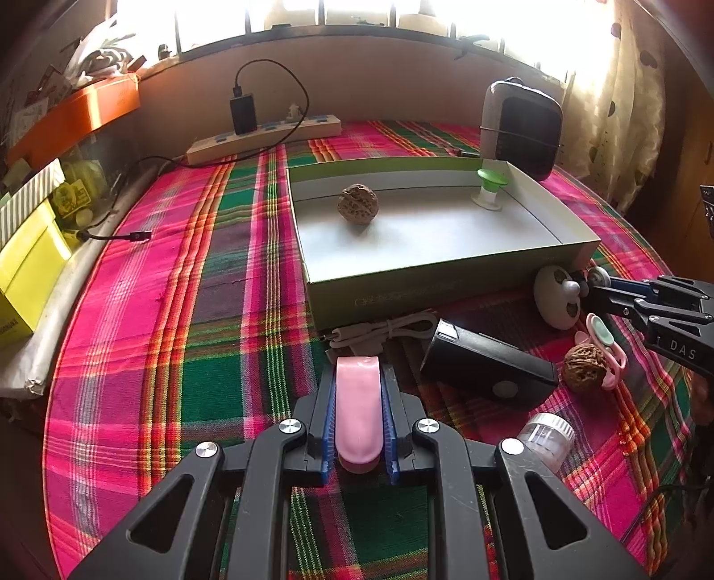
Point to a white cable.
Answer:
(383,333)

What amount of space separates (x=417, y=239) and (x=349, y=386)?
0.136 meters

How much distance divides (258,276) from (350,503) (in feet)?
0.482

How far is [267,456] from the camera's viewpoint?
0.203 ft

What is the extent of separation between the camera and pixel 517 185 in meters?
0.248

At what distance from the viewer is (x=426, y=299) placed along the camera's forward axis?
0.491 feet

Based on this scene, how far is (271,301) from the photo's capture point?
6.42 inches

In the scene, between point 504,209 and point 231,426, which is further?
point 504,209

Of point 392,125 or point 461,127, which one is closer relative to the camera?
point 392,125

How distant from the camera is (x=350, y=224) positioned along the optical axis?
0.211 m

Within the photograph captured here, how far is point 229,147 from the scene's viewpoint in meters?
0.349

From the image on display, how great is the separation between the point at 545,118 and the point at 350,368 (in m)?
0.381

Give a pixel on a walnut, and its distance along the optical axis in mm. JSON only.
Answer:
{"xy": [358, 205], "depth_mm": 194}

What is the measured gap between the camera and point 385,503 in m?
0.093

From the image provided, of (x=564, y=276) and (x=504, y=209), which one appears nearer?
(x=564, y=276)

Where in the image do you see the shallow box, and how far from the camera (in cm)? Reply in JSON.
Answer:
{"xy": [446, 263], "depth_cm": 13.2}

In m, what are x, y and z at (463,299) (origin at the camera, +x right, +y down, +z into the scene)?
(0.067, -0.003, 0.164)

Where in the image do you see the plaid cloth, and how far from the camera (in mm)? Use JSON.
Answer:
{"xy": [178, 290], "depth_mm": 169}

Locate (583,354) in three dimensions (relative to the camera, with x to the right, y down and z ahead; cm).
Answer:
(12.6, 2.8, 11.2)

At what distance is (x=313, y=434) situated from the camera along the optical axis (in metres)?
0.074

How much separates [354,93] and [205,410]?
1.869 feet

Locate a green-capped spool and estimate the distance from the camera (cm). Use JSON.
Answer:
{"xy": [489, 188], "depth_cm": 22.6}
